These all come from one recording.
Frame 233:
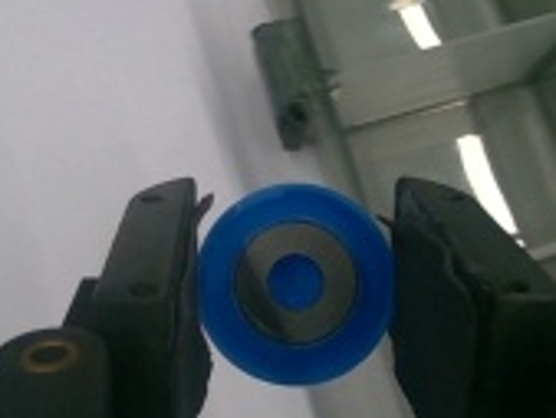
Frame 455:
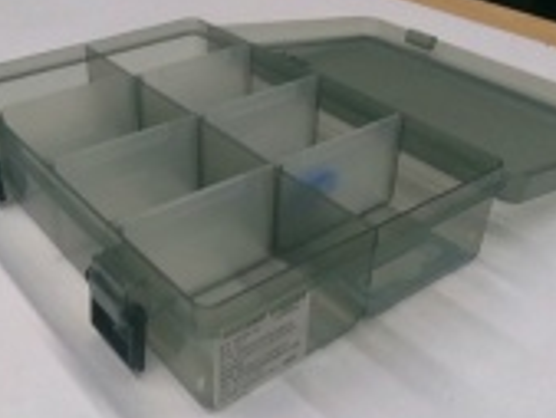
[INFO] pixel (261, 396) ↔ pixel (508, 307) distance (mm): 97
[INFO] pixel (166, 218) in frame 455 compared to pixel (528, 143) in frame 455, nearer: pixel (166, 218) in frame 455
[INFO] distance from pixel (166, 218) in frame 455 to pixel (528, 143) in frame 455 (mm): 196
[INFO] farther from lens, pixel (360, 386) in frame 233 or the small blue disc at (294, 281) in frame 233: pixel (360, 386) in frame 233
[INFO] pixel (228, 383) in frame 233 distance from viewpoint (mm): 183
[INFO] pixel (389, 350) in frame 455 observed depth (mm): 236
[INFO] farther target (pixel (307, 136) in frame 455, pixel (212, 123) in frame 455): pixel (307, 136) in frame 455
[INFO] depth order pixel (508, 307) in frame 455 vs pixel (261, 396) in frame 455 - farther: pixel (508, 307) in frame 455
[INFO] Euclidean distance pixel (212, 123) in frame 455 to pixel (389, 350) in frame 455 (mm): 107
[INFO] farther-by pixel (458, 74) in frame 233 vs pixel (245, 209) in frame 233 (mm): 90
